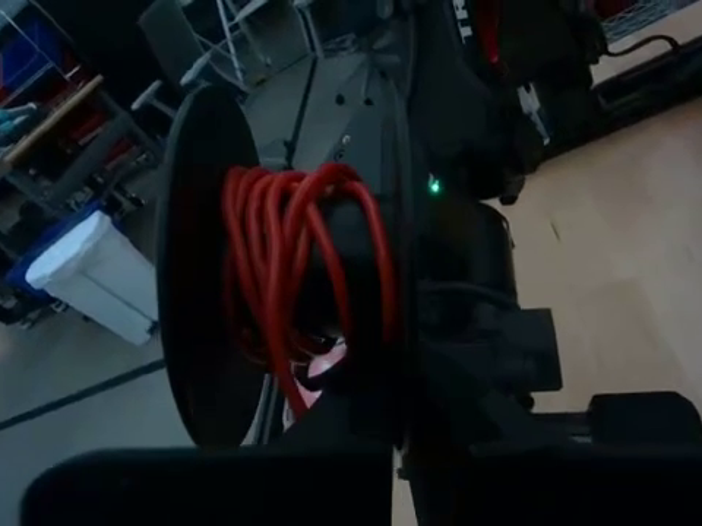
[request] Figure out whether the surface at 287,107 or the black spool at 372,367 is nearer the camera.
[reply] black spool at 372,367
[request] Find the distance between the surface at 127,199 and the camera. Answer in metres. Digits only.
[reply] 4.07
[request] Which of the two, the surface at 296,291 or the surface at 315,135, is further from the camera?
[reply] surface at 315,135
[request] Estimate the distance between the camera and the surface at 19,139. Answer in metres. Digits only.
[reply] 3.14
